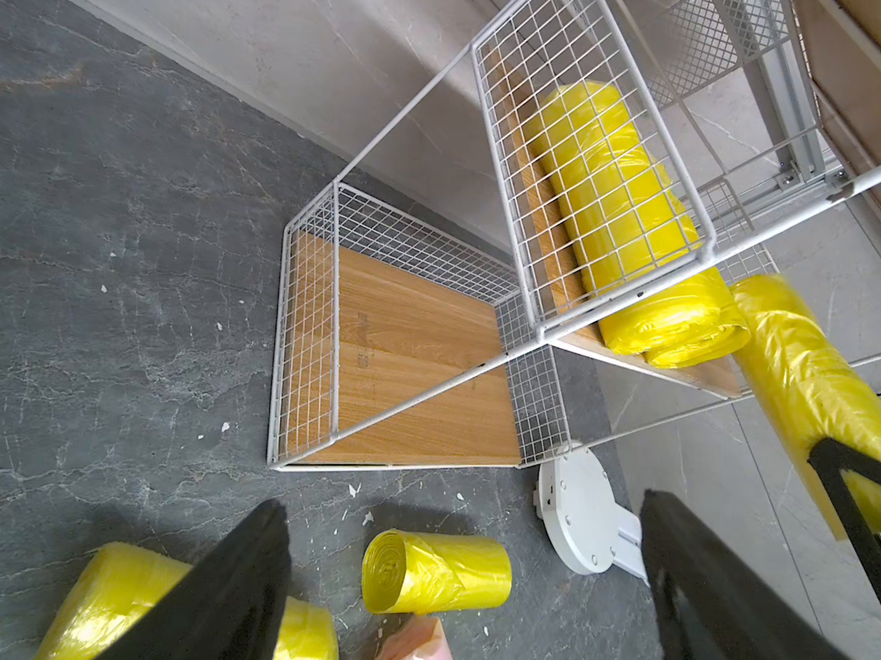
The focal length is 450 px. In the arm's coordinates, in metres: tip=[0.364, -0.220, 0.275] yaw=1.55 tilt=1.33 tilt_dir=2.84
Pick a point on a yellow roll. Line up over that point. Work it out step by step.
Yellow roll: at (423, 571)
Spot straight below the gripper: (96, 632)
Gap right in the image ≈ 0.174 m
Gap up in the image ≈ 0.041 m
Image right, in the arm's axes = (cos(yaw), sin(yaw)) = (cos(1.55), sin(1.55)) = (0.021, 1.000)
Image up, in the arm's axes = (-sin(yaw), cos(yaw)) = (-1.000, 0.021)
Move = gap right × image right + gap up × image up = 0.174 × (0.021, 1.000) + 0.041 × (-1.000, 0.021) = (-0.037, 0.175) m
New position = tip + move = (0.364, -0.220) + (-0.037, 0.175) = (0.327, -0.045) m
Length of the move = √((-0.037)² + 0.175²) = 0.179 m
Lined up to begin with (within 0.02 m)? 0.179 ≥ 0.02, so no
